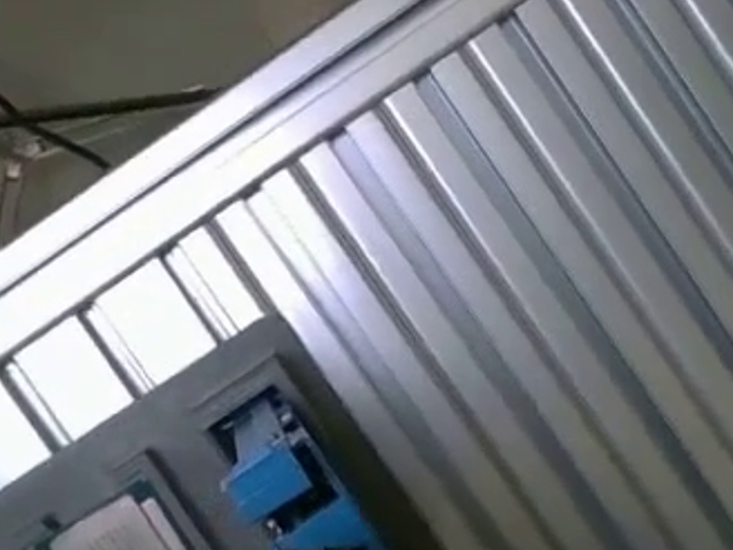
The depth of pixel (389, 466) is 0.347 metres.
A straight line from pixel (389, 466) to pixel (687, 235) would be 0.147 metres long.
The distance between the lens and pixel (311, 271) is 0.347 metres.
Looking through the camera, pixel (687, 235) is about 0.366 metres away.
